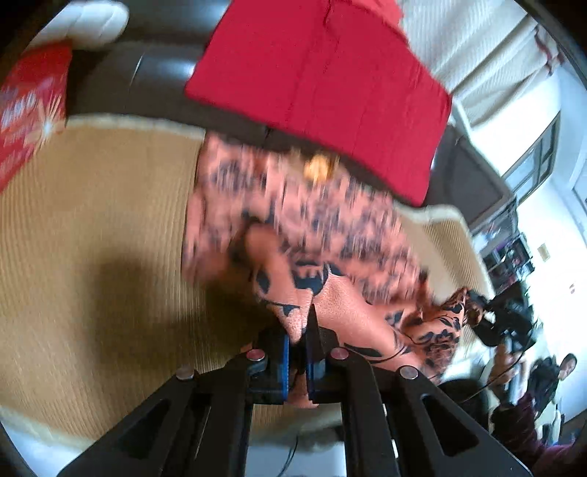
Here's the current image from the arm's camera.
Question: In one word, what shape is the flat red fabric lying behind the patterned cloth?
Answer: Rectangular

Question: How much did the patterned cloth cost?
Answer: I can't tell from a photo.

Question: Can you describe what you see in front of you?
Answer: A patterned, salmon-coloured cloth is spread over a tan woven surface, with part of it bunched up near my black gripper. A red piece of fabric lies behind it against a dark, shiny backing. On the right, another black robotic gripper is near the end of the patterned cloth.

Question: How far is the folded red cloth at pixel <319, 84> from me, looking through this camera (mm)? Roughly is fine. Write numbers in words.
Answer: four hundred sixty-seven millimetres

